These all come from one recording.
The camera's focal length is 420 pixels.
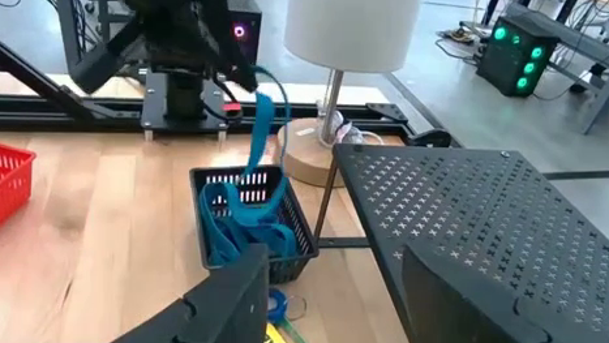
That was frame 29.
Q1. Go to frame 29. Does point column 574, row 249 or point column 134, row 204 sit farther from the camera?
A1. Point column 134, row 204.

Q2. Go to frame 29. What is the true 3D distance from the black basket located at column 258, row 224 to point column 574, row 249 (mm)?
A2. 288 mm.

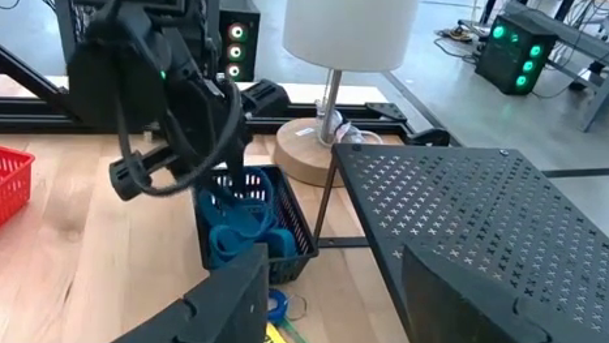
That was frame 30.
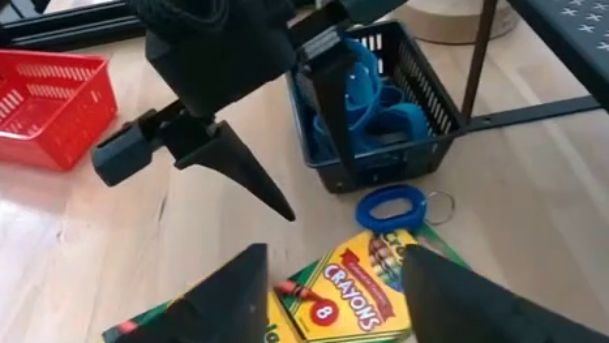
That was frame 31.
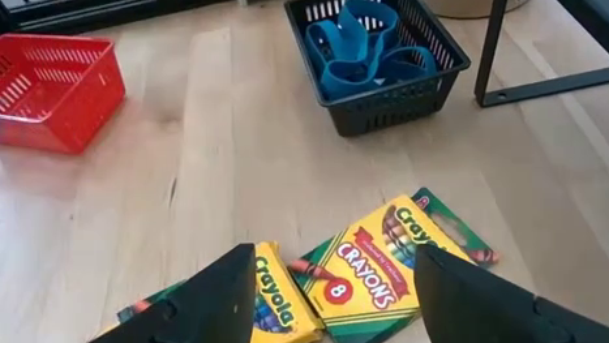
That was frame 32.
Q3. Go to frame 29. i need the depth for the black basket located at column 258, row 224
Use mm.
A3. 447 mm.

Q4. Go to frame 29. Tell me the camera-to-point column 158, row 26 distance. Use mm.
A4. 305 mm.

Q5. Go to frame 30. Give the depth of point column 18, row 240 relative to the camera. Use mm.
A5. 434 mm.

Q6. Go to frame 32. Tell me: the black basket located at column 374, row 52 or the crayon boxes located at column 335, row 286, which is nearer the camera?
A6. The crayon boxes.

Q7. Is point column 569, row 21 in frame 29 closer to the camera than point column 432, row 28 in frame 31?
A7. Nope.

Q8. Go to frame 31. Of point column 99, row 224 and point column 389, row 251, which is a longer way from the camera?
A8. Point column 99, row 224.

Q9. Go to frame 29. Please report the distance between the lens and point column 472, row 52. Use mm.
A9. 4098 mm.

